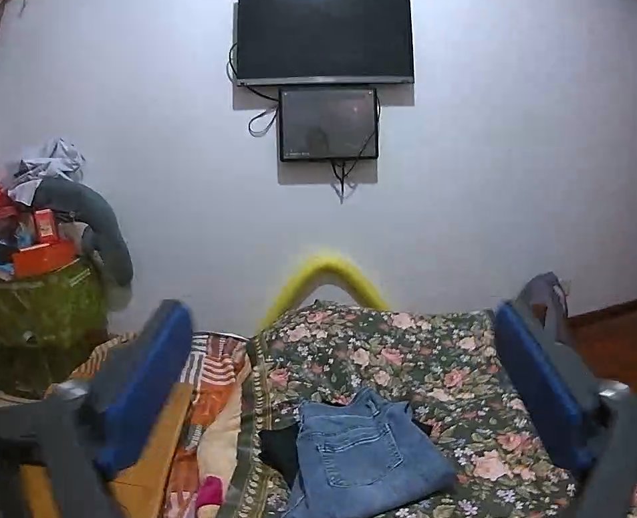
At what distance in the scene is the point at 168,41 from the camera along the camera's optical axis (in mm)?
1444

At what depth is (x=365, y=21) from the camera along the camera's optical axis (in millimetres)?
1419

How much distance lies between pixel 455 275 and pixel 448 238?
181 millimetres

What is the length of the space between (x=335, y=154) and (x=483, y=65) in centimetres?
78.9

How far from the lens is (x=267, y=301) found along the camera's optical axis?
1762mm

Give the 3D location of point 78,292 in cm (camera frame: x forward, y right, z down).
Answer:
(141.6, -93.5, 16.2)

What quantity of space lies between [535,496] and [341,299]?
135.6 centimetres

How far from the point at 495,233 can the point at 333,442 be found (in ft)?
4.782

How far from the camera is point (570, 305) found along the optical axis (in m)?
1.929

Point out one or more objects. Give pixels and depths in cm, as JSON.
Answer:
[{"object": "black garment", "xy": [277, 448], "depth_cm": 64.7}]

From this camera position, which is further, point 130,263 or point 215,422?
point 130,263

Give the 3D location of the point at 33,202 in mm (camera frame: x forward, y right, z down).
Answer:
(1327, -1122, -172)

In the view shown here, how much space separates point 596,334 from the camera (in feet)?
6.074

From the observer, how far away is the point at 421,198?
169.8 centimetres

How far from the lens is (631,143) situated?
1722 millimetres

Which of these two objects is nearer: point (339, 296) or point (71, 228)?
point (71, 228)

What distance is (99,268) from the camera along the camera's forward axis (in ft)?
5.191

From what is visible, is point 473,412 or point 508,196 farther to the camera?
point 508,196
